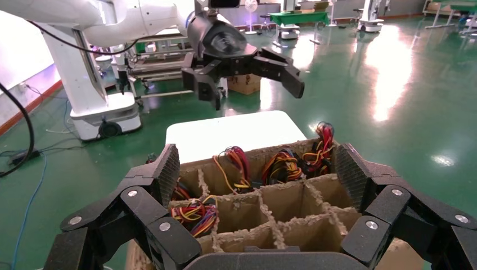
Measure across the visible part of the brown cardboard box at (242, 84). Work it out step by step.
Physical size ~ 39.9 cm
Opposite edges: (228, 84), (260, 84)
Size in the image = 260 - 228 = 32 px
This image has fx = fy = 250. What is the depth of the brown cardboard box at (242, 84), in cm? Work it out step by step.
Depth = focal length * physical size / size in the image = 250 * 39.9 / 32 = 311.7 cm
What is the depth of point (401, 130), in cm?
226.2
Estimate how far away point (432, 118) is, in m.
2.411
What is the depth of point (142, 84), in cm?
348.9
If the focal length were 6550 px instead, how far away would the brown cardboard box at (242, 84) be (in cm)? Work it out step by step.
Depth = focal length * physical size / size in the image = 6550 * 39.9 / 32 = 8167.0 cm
